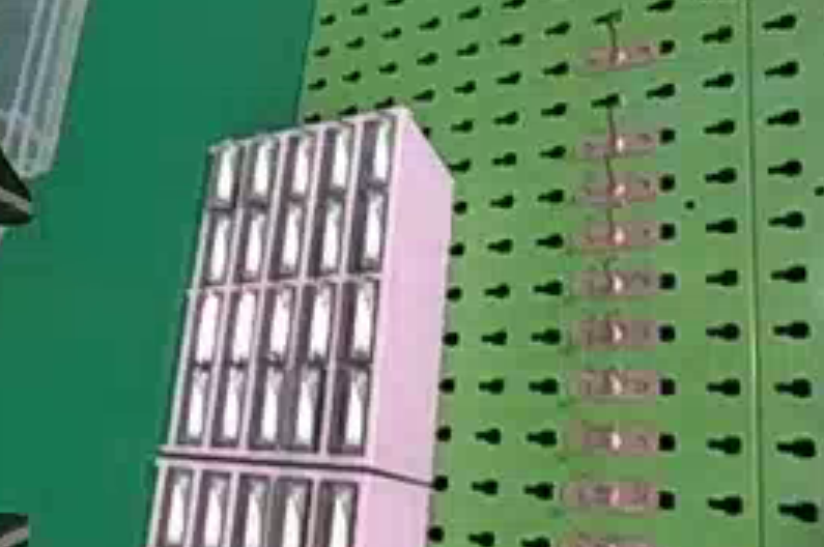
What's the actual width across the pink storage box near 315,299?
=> 0.25 metres
